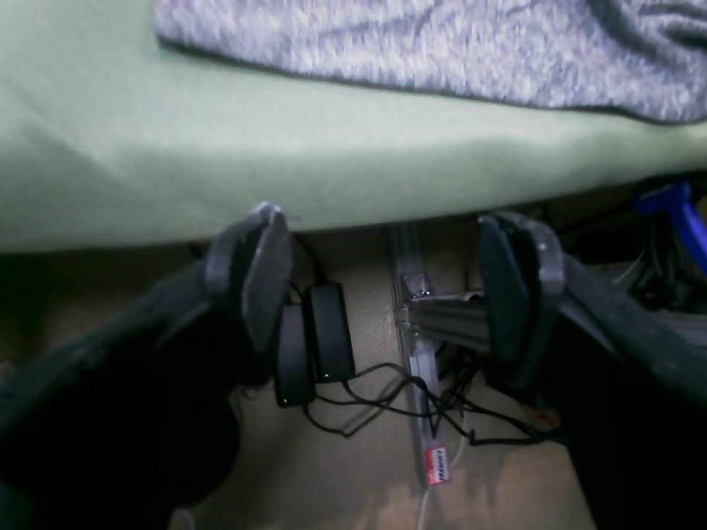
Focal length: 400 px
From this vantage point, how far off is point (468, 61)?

Approx. 0.164 m

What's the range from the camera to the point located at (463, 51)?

Approx. 0.164 m

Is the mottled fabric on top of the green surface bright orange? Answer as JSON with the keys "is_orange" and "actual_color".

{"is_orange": false, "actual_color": "grey"}

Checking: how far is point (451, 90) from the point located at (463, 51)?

Approx. 0.019 m

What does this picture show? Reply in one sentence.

Two dark gripper fingers reach toward the edge of a pale green surface with a mottled grey fabric lying on it, while black cables and two black boxes sit on the floor below.

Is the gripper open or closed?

Open

